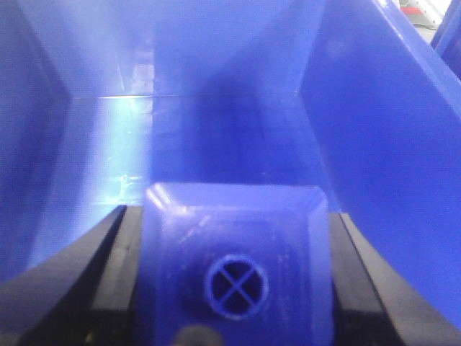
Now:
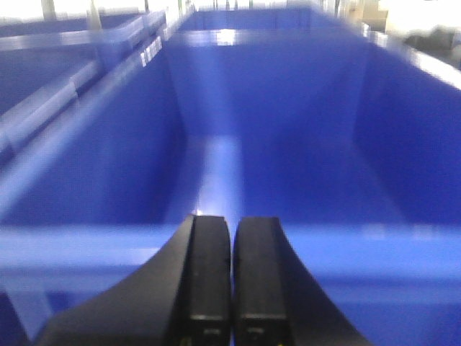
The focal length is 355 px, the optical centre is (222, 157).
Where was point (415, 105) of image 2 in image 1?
[392, 114]
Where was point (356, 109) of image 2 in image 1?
[306, 59]
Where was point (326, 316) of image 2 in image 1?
on the gripper
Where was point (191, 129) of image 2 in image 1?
[72, 85]
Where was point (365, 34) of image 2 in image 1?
out of view
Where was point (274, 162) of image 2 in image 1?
[193, 145]
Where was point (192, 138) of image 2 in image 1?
[77, 97]
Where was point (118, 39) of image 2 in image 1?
out of view
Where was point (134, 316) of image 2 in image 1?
on the gripper
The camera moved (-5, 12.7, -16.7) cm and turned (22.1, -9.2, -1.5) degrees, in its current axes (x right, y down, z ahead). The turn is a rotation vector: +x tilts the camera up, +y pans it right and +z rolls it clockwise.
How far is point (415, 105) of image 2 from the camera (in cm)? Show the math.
Same point in image 1: (392, 114)
Lens distortion: small
Without the rotation = (392, 114) rotated by (-22.1, 9.2, 1.5) degrees = (476, 262)
Disparity in y = 262 - 105 = 157 px
Pixels from centre = 262 - 157 = 105 px
Depth = (focal length * move down - pixels from centre * move ahead) / disparity = (355 * 12.7 - 105 * (-16.7)) / 157 = (4508.5 - (-1753.5)) / 157 = 6262 / 157 = 39.9 cm
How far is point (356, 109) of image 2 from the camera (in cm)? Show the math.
Same point in image 1: (306, 59)
Lens distortion: small
Without the rotation = (306, 59) rotated by (-22.1, 9.2, 1.5) degrees = (367, 200)
Disparity in y = 200 - 109 = 91 px
Pixels from centre = 200 - 157 = 43 px
Depth = (focal length * move down - pixels from centre * move ahead) / disparity = (355 * 12.7 - 43 * (-16.7)) / 91 = (4508.5 - (-718.1)) / 91 = 5226.6 / 91 = 57.4 cm
